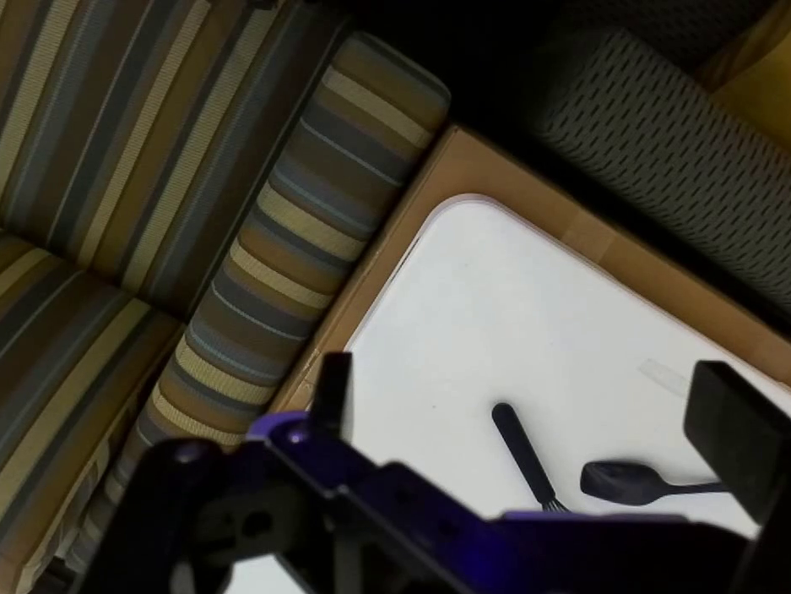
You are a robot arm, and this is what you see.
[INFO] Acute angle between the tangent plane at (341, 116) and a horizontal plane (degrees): 6 deg
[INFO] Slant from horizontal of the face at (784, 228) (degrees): 1 deg
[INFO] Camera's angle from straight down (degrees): 19 deg
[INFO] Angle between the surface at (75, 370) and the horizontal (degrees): 61 deg
